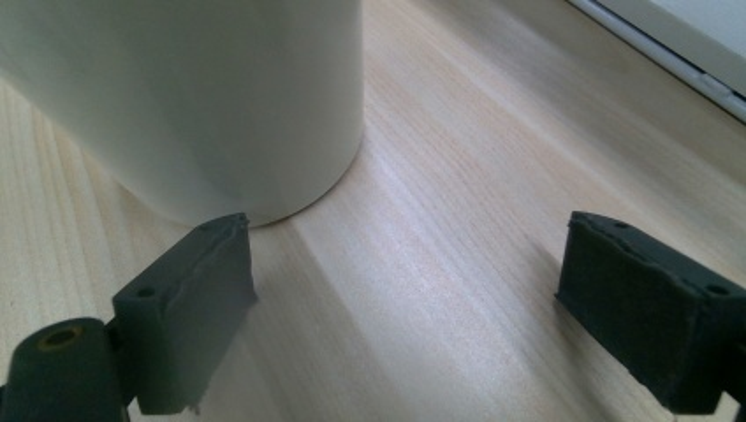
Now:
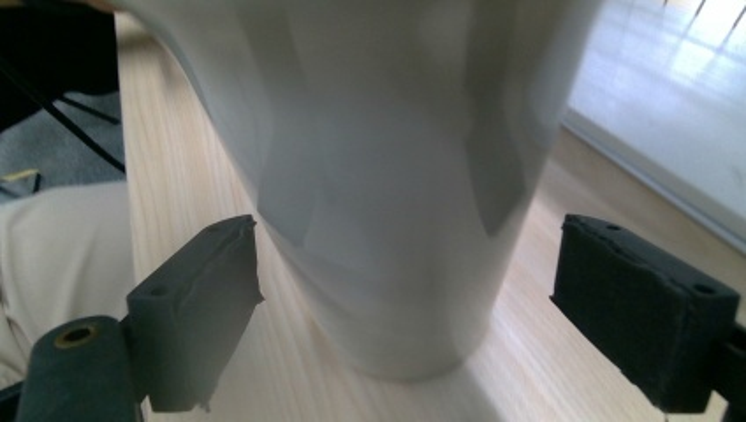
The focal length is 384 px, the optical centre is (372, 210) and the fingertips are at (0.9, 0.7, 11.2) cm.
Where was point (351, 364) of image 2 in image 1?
[169, 221]
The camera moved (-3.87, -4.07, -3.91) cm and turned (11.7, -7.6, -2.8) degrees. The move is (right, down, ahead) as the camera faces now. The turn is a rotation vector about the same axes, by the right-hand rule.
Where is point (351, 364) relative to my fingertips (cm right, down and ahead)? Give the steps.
In image 1: (169, 221)
Lens distortion: small
Without the rotation = (169, 221) rotated by (-11.7, 7.6, 2.8) degrees = (224, 290)
Parallax in x = 224 - 351 = -127 px
Pixels from centre = 224 - 372 = -148 px
Depth = (focal length · move right - pixels from centre · move ahead) / parallax = (384 · (-3.87) - (-148) · (-3.91)) / (-127) = (-1486.08 - 578.68) / (-127) = -2064.76 / (-127) = 16.3 cm
Right of the camera = (x - centre x) · depth / focal length = (351 - 372) · 16.3 / 384 = -0.9 cm
Down from the camera = (y - centre y) · depth / focal length = (364 - 210) · 16.3 / 384 = 6.5 cm
Offset = (right, down, depth) - fingertips = (-0.9, 6.5, 16.3) - (0.9, 0.7, 11.2) = (-1.8, 5.8, 5.1) cm
Between the fingers? no
